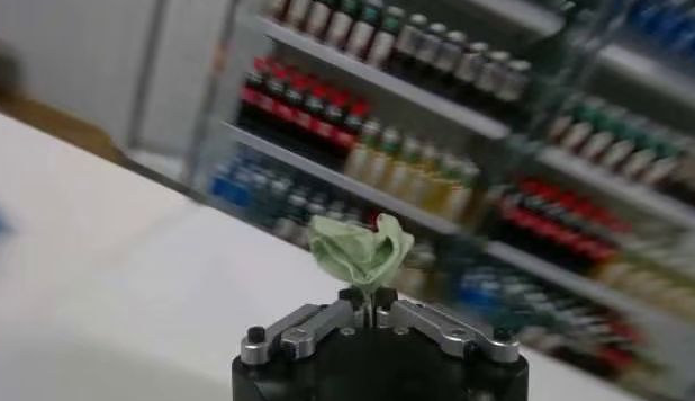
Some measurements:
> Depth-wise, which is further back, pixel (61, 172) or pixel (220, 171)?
pixel (220, 171)
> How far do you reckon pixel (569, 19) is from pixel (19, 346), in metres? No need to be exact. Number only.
1.4
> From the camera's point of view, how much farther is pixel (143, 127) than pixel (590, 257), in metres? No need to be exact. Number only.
0.6
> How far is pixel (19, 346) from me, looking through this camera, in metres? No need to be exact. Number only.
0.3
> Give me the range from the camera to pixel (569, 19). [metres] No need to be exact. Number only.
1.1
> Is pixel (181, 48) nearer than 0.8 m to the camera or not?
No.
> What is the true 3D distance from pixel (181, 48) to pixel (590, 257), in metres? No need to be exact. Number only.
2.0
